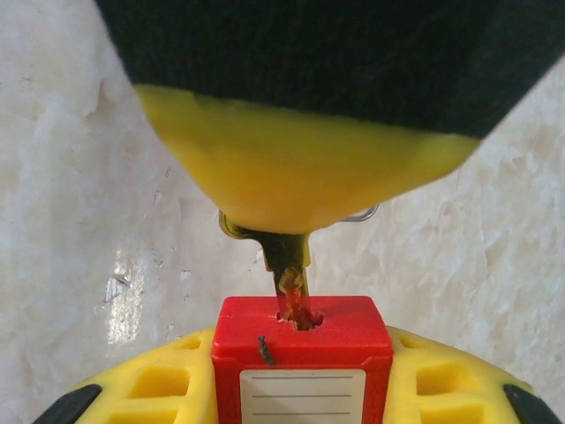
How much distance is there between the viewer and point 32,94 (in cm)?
18.5

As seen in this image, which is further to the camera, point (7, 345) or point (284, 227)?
point (7, 345)

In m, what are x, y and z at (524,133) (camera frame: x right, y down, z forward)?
(0.244, -0.083, 0.346)

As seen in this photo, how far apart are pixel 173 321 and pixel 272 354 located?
18.5cm

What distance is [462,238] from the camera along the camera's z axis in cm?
33.4

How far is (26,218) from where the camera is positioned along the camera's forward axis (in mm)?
193

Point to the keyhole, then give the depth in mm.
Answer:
(317,319), 81 mm

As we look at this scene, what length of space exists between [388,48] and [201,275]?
22.5 cm

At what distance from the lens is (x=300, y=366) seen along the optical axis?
7.1 centimetres

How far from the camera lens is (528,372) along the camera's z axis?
0.415 metres

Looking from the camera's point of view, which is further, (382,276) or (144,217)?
(382,276)

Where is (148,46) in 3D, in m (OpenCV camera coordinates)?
(-0.011, -0.014, 0.029)

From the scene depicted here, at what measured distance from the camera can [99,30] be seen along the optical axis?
19.3 cm

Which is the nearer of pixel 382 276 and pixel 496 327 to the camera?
pixel 382 276

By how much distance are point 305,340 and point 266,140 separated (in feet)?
0.166

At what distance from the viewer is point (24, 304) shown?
0.651 feet

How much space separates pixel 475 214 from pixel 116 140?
31.7cm

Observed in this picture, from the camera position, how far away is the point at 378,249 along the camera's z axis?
295mm
